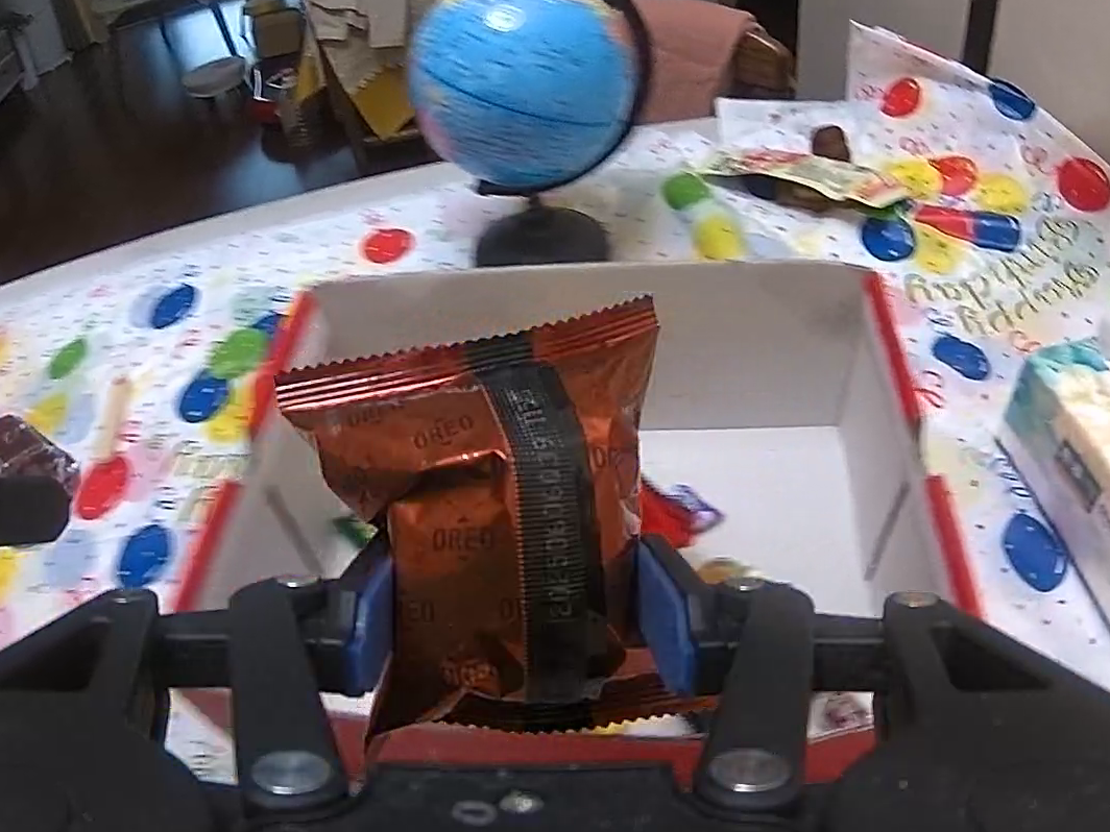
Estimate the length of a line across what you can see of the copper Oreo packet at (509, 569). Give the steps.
Actual size ≈ 7.1 cm
Endpoints: (463, 343), (543, 729)
Size in the image = √((543 − 463)² + (729 − 343)²) = 394 px
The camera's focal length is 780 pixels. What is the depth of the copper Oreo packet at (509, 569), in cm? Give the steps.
Distance from the camera = focal length × actual size ÷ size in the image = 780 × 7.1 ÷ 394 = 14.1 cm
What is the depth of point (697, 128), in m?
0.67
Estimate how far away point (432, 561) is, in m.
0.13
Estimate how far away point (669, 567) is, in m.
0.12
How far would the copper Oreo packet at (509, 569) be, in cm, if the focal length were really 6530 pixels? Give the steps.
Distance from the camera = focal length × actual size ÷ size in the image = 6530 × 7.1 ÷ 394 = 117.7 cm
